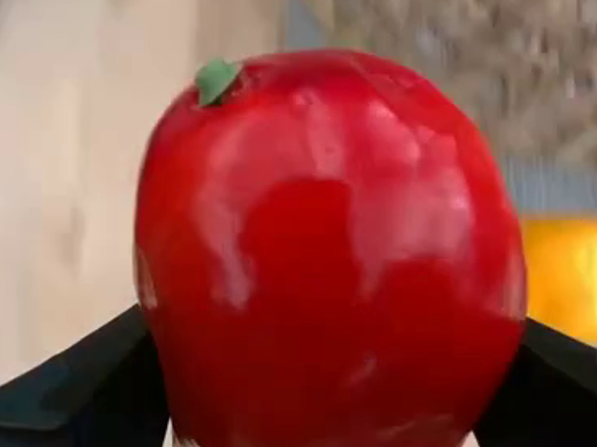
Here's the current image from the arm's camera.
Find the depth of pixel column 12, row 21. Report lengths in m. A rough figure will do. The range from the camera to pixel column 12, row 21 is 0.25 metres.
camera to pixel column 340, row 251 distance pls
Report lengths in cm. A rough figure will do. Measured from the camera, pixel column 340, row 251 is 6 centimetres away.
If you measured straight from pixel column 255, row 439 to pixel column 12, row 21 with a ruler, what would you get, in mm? distance from pixel column 255, row 439 to pixel column 12, row 21 is roughly 256 millimetres
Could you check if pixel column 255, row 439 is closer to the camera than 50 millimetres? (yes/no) no
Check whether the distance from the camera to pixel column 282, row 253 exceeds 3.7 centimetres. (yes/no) yes
